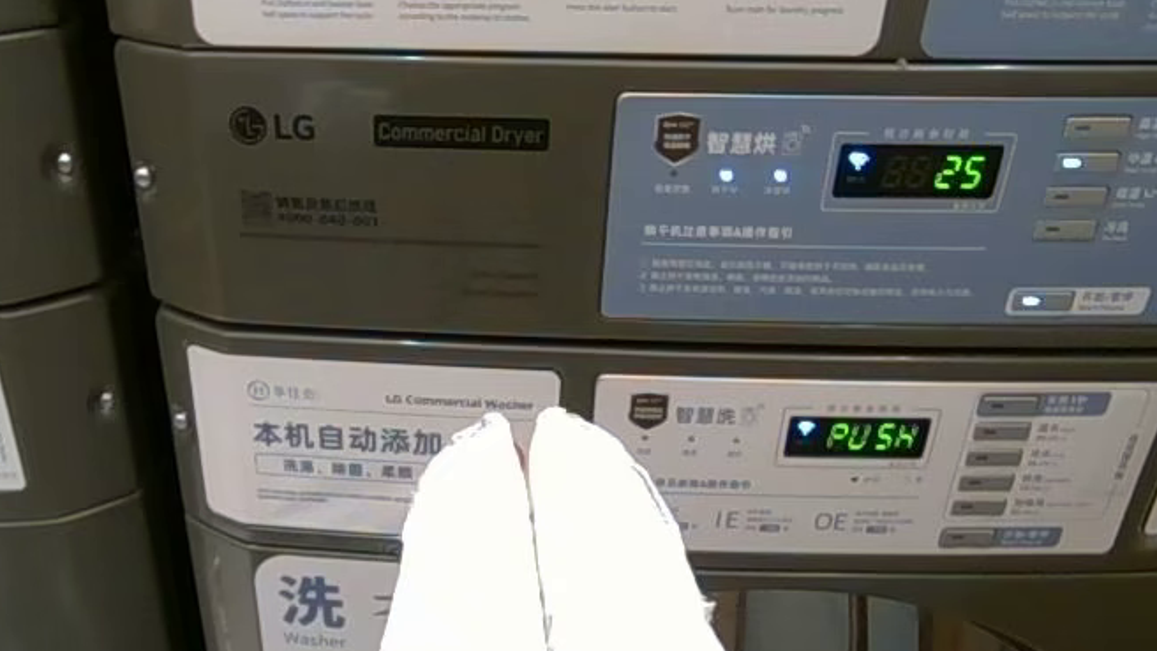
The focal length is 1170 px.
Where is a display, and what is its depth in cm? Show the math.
Location: (875, 170)
Edge pixels: (835, 170), (1001, 173)
Size in the image = sqrt((1001 - 835)^2 + (173 - 170)^2) = 166 px
Actual size: about 7.1 cm
Distance = focal length * actual size / size in the image = 1170 * 7.1 / 166 = 50.0 cm
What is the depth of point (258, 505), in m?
0.635
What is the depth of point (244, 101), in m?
0.509
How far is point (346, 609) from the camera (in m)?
0.669
